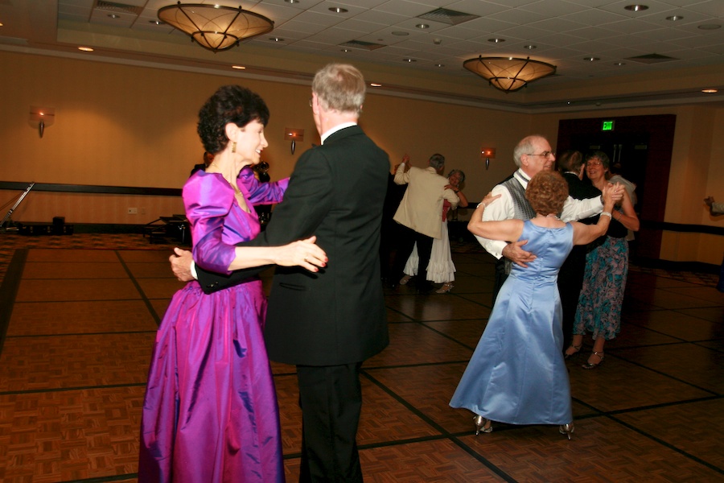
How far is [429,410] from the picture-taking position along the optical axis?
3.65 meters

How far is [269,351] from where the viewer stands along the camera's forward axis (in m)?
2.07

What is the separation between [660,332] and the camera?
6051mm

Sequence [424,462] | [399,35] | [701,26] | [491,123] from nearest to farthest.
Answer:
1. [424,462]
2. [701,26]
3. [399,35]
4. [491,123]

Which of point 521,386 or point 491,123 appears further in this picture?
point 491,123

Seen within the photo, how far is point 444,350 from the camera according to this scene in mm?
4926

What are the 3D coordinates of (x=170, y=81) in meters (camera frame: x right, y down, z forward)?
(-3.42, -2.86, 11.06)

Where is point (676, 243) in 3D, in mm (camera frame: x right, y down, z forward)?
(5884, 38, 11578)

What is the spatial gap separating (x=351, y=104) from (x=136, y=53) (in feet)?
30.2

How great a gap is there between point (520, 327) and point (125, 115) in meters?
9.48

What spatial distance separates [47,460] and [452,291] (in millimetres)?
5416

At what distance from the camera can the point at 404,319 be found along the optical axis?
5.86m

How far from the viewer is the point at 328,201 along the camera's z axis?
6.02 feet

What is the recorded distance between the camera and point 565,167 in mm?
4609

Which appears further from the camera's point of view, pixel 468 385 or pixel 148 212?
pixel 148 212

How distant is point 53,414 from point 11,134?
8567 millimetres

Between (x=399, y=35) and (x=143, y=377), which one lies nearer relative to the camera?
(x=143, y=377)

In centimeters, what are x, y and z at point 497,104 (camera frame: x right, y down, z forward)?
(304, -307, 1385)

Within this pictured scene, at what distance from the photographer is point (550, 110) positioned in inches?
546

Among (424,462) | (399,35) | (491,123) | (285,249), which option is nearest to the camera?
(285,249)

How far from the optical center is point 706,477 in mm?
3006

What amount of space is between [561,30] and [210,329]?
7.22 metres

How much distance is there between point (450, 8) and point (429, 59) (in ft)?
11.0
